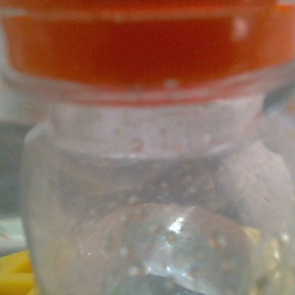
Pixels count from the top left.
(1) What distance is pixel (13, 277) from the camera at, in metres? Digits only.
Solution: 0.065
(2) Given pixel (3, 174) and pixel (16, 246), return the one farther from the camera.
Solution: pixel (3, 174)
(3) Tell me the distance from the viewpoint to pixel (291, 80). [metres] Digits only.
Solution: 0.691
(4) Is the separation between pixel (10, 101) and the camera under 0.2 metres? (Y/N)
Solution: N.
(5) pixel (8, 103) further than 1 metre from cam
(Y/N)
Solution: N.
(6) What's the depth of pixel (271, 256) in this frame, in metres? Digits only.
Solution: 0.067
